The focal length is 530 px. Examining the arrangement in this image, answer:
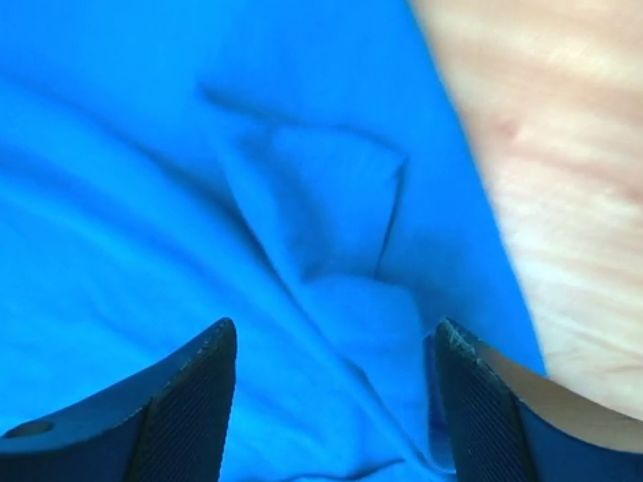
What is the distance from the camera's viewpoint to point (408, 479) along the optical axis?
8.93 inches

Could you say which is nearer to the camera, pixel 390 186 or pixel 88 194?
pixel 390 186

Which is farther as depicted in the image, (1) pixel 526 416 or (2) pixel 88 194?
(2) pixel 88 194

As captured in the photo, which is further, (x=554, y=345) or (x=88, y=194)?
(x=88, y=194)

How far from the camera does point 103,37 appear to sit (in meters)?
0.227

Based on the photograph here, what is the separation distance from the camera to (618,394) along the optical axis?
0.687ft

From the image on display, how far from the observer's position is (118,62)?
0.227m

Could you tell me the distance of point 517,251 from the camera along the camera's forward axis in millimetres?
210

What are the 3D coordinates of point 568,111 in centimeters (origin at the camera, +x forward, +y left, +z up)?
(20.0, -9.4, 4.9)

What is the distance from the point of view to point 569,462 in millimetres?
63

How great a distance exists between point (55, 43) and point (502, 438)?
234mm

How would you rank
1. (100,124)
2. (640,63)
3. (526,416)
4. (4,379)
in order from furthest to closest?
(4,379)
(100,124)
(640,63)
(526,416)

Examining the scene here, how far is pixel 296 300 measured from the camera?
221 millimetres

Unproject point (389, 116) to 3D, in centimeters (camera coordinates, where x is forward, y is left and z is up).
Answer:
(21.0, -2.7, 4.9)

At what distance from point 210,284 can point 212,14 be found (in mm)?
111

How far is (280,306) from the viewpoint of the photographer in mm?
225

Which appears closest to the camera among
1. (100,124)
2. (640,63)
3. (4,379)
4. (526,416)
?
(526,416)

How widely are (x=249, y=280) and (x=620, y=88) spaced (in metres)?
0.163

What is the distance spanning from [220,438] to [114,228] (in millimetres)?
137

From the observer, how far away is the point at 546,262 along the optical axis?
0.208m

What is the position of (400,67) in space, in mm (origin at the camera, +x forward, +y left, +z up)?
(207, -31, 67)

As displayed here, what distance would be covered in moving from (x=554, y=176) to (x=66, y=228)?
0.682ft

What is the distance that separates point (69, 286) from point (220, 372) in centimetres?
14.7
